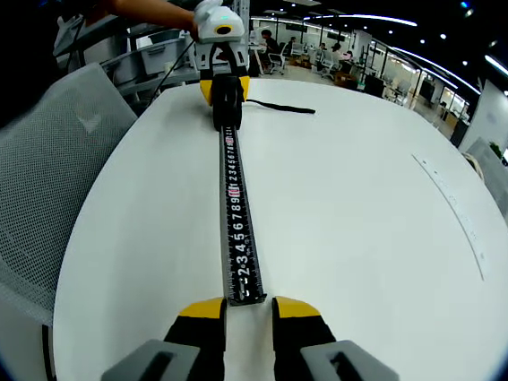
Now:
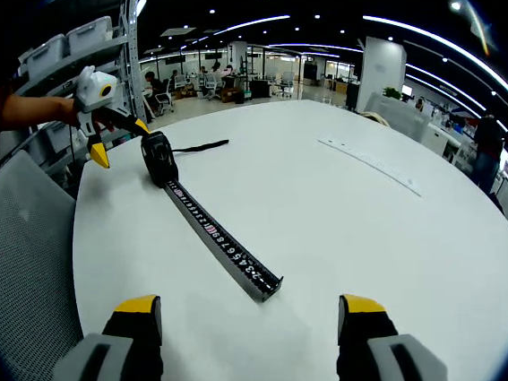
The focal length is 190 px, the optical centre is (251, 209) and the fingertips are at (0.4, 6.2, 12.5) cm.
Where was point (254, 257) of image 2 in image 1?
[255, 248]
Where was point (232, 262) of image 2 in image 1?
[228, 241]
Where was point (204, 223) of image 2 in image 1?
[232, 182]
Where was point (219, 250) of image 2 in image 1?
[225, 220]
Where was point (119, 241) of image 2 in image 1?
[148, 168]
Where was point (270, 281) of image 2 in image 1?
[253, 288]
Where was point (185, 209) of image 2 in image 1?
[224, 160]
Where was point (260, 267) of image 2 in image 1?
[253, 264]
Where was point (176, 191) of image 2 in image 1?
[228, 139]
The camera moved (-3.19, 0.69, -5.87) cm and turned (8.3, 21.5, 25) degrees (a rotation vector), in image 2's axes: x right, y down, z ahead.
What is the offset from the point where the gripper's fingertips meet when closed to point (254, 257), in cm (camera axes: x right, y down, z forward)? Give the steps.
Match in image 1: (255, 248)
Lens distortion: small
Corrected for the turn = (255, 248) rotated by (-8.3, -21.5, -25) degrees = (206, 290)
Parallax in x = 206 - 254 = -48 px
Pixels from centre = 206 - 251 = -45 px
Depth = (focal length * move right - pixels from centre * move ahead) / parallax = (190 * (-3.19) - (-45) * (-5.87)) / (-48) = (-606.1 - 264.15) / (-48) = -870.25 / (-48) = 18.1 cm
Right of the camera ~ 0.3 cm
Down from the camera ~ 4.8 cm
From the fingertips = (right, down, depth) - fingertips = (0.3, 4.8, 18.1) - (0.4, 6.2, 12.5) = (-0.1, -1.4, 5.6) cm
Is that point where the fingertips would close? no
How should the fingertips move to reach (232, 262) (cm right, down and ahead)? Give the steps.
Match in image 1: (228, 241)
Lens distortion: small
Corrected for the turn = (228, 241) rotated by (-8.3, -21.5, -25) degrees = (174, 300)
Parallax in x = 174 - 232 = -58 px
Pixels from centre = 174 - 251 = -77 px
Depth = (focal length * move right - pixels from centre * move ahead) / parallax = (190 * (-3.19) - (-77) * (-5.87)) / (-58) = (-606.1 - 451.99) / (-58) = -1058.09 / (-58) = 18.2 cm
Right of the camera ~ -1.9 cm
Down from the camera ~ 5.3 cm
From the fingertips = (right, down, depth) - fingertips = (-1.9, 5.3, 18.2) - (0.4, 6.2, 12.5) = (-2.3, -0.9, 5.7) cm
Is that point where the fingertips would close? no
